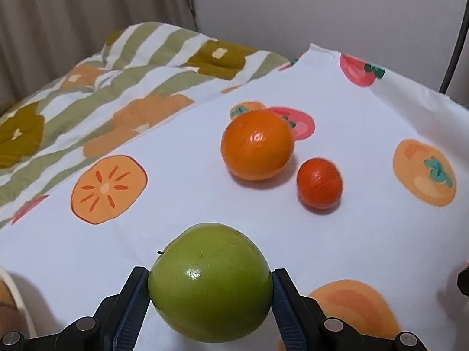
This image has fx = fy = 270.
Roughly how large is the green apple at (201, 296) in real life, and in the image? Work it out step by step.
True span ≈ 4.9 cm
Endpoints: (171, 327), (254, 244)
Span in the image = √((254 − 171)² + (327 − 244)²) = 117 px
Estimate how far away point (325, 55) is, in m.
0.319
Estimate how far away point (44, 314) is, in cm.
17.4
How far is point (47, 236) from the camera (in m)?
0.220
